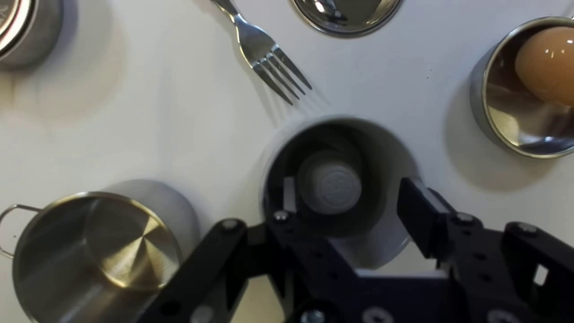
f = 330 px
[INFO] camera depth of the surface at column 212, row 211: 25.4 centimeters
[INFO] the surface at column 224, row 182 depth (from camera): 25.2 centimeters
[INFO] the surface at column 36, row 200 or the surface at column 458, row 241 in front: the surface at column 458, row 241
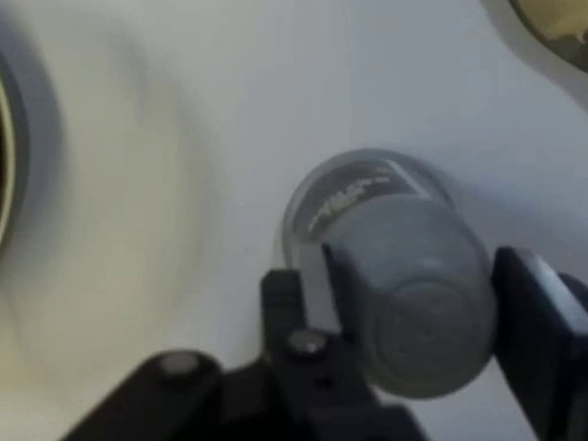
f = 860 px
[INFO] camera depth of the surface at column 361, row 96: 21.8 centimeters
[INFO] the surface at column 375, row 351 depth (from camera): 16.6 centimeters
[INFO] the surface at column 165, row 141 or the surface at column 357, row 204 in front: the surface at column 357, row 204
